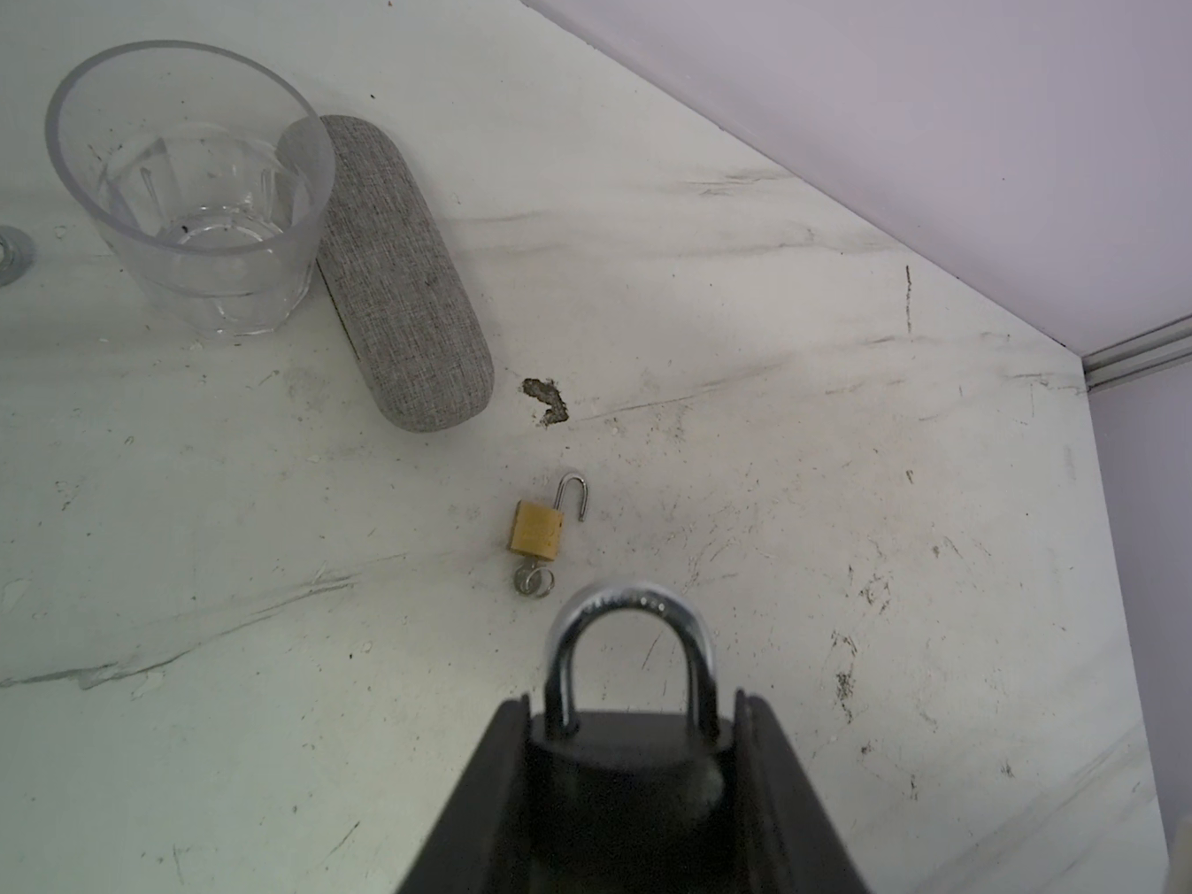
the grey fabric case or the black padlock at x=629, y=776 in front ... black padlock
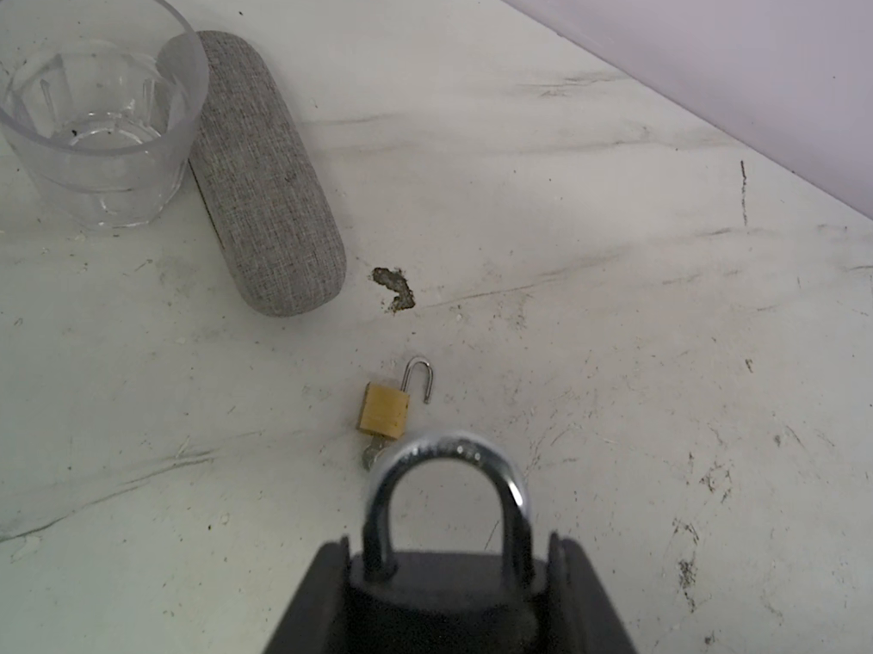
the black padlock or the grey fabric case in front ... black padlock
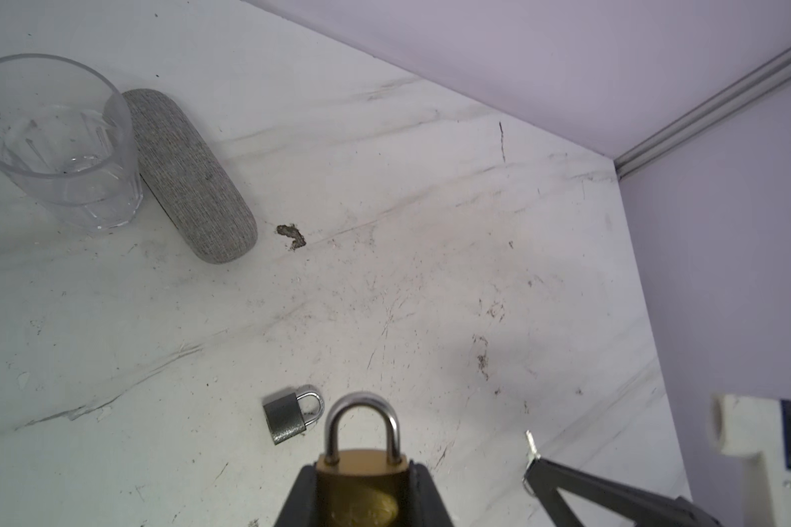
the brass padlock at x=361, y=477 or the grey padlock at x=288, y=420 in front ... brass padlock
